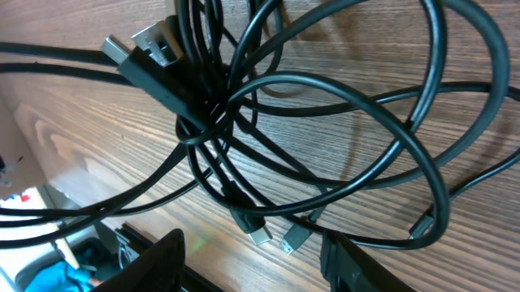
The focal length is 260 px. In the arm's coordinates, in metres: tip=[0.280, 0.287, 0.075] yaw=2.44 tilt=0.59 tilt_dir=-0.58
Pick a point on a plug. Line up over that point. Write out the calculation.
Plug: pixel (231, 190)
Spot straight below the gripper: (337, 147)
Error right in the image ≈ -0.016 m
Error up in the image ≈ 0.013 m (measured in the arm's xy plane; from this camera angle, the point appears below the landing spot)
Image right, in the arm's axes = (cos(yaw), sin(yaw)) = (cos(2.44), sin(2.44)) = (-0.764, 0.645)
Image up, in the arm's axes = (-sin(yaw), cos(yaw)) = (-0.645, -0.764)
Move = error right × image right + error up × image up = -0.016 × (-0.764, 0.645) + 0.013 × (-0.645, -0.764) = (0.004, -0.020) m
New position = tip + move = (0.280, 0.287) + (0.004, -0.020) = (0.284, 0.267) m
Length of the move = √(0.004² + (-0.020)²) = 0.02040 m
Lined up before moving (within 0.02 m)? 0.02040 ≥ 0.02, so no
